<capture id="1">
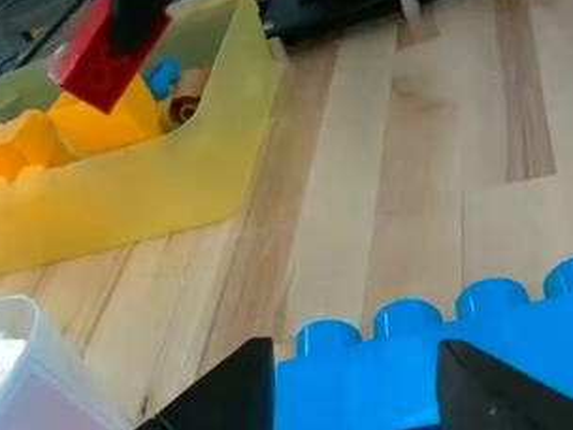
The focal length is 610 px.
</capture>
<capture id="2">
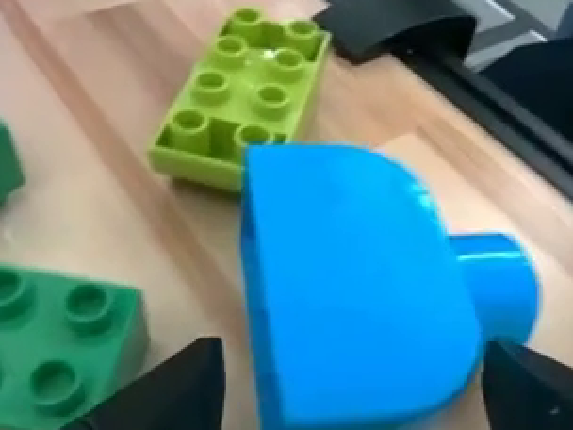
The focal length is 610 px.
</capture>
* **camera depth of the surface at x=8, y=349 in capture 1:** 23.2 centimetres.
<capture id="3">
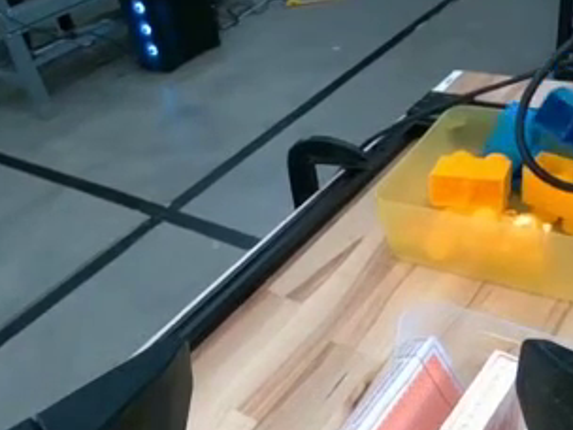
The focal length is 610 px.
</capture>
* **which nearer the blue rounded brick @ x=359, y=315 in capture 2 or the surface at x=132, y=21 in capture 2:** The blue rounded brick @ x=359, y=315 in capture 2.
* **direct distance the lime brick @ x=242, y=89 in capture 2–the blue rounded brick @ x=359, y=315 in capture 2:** 8.4 centimetres.
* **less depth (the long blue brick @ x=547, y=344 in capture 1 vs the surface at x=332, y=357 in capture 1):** The long blue brick @ x=547, y=344 in capture 1.
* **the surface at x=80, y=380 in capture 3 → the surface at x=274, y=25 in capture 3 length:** 301.6 centimetres.
